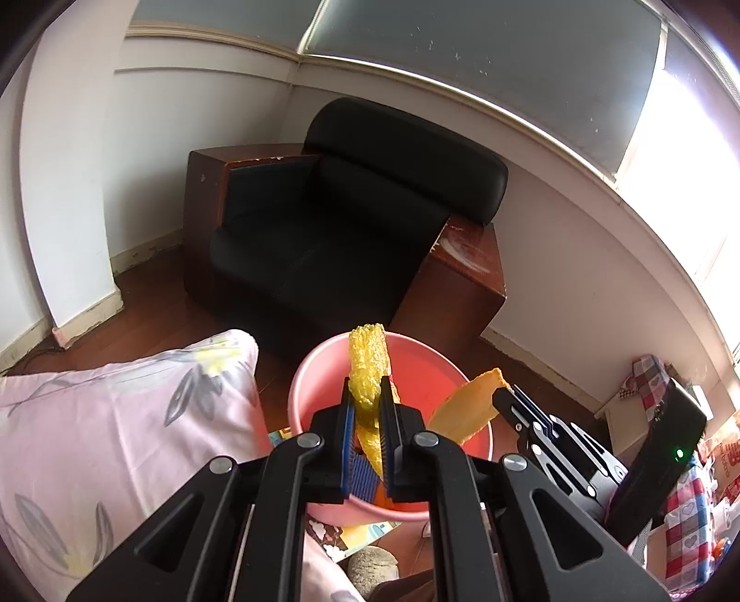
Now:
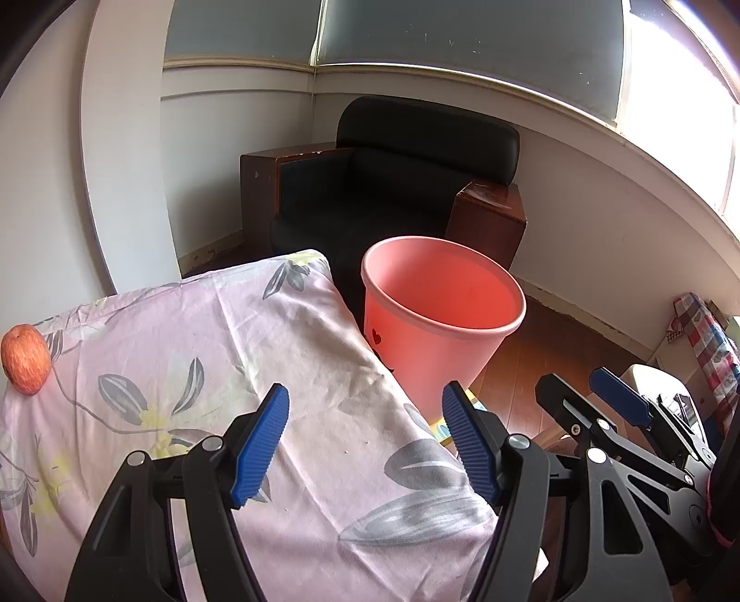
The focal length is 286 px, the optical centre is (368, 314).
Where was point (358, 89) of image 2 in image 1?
[342, 88]
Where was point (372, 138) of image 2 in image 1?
[344, 147]
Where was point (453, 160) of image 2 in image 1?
[429, 188]
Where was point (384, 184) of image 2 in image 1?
[346, 202]
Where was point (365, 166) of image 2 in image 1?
[330, 178]
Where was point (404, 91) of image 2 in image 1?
[391, 100]
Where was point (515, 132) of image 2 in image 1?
[504, 168]
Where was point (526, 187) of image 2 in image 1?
[502, 227]
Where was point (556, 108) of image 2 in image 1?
[555, 150]
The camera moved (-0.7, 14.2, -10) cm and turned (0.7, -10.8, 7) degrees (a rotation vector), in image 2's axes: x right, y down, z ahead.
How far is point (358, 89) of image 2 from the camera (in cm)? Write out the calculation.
Same point in image 1: (342, 88)
Lens distortion: too large to triangulate
Depth by eye ≈ 113.9 cm
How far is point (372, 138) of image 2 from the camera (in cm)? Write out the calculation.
Same point in image 1: (344, 147)
Lens distortion: too large to triangulate
Depth by eye ≈ 107.5 cm
